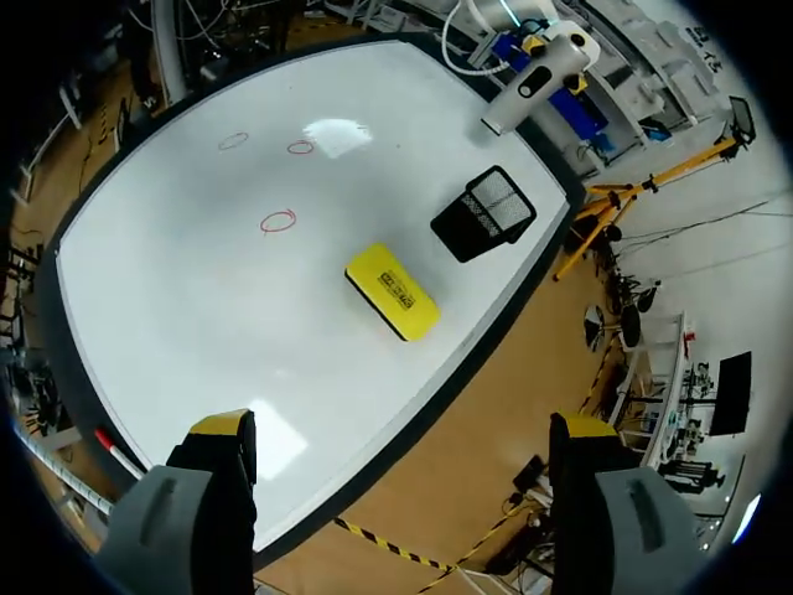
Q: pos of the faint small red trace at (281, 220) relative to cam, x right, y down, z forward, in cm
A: (-14.1, -9.7, 27.1)
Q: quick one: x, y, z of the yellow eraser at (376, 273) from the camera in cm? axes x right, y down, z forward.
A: (-2.9, -3.2, 27.2)
